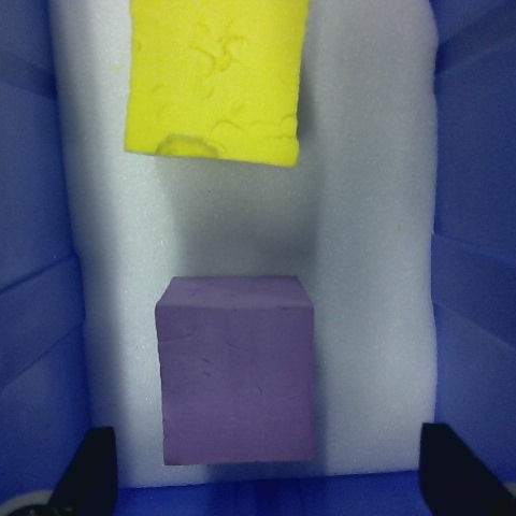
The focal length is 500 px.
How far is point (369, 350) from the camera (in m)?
0.24
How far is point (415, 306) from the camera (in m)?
0.24
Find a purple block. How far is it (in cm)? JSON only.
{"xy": [237, 369], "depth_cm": 18.2}
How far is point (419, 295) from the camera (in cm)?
23.5
